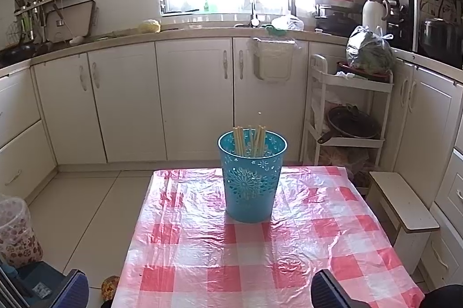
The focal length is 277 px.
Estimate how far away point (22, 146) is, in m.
1.265
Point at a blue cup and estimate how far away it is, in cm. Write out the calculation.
Position in the image: (252, 177)
Endpoints: (223, 177), (279, 177)
Size in the image = 279 - 223 = 56 px
True size ≈ 10.7 cm
Depth = focal length * true size / size in the image = 277 * 10.7 / 56 = 52.9 cm
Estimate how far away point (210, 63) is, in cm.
123.0
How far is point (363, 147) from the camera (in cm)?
120.4
